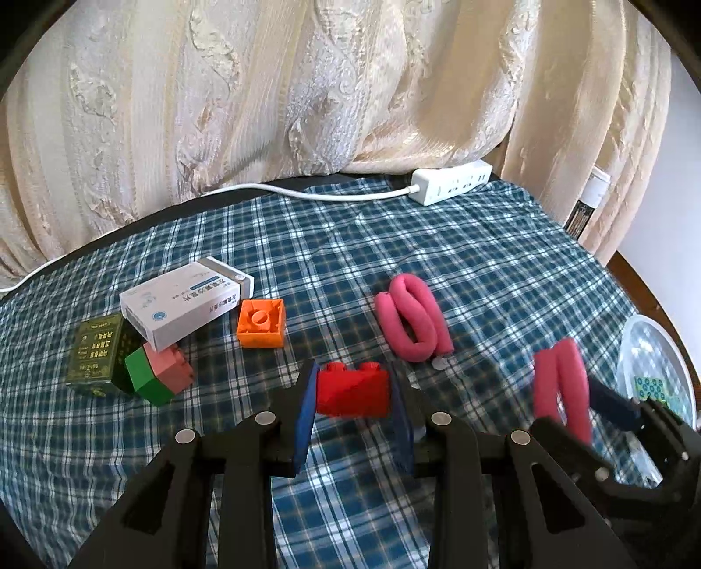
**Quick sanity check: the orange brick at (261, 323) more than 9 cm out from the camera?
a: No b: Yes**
b: Yes

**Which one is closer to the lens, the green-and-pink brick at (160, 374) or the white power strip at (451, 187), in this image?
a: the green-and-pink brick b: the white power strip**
a: the green-and-pink brick

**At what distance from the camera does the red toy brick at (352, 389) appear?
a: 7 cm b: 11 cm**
b: 11 cm

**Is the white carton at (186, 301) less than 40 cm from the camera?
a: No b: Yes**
b: Yes

